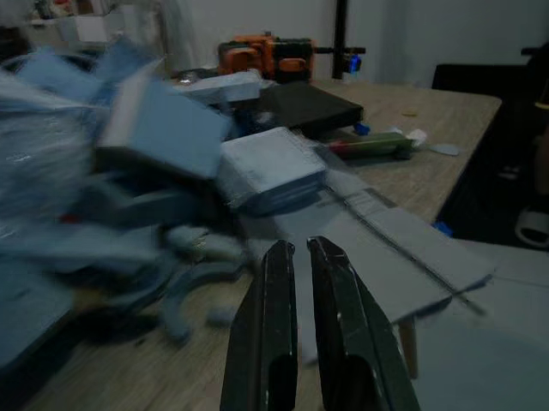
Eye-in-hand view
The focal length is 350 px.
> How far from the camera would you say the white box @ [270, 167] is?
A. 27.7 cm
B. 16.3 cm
A.
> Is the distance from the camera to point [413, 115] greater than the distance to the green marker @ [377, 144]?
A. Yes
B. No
A.
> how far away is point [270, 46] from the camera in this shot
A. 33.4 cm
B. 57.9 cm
B.
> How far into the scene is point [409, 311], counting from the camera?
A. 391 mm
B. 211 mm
B.
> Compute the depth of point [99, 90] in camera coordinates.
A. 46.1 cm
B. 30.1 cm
B.
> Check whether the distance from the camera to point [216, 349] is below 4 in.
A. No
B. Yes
A.
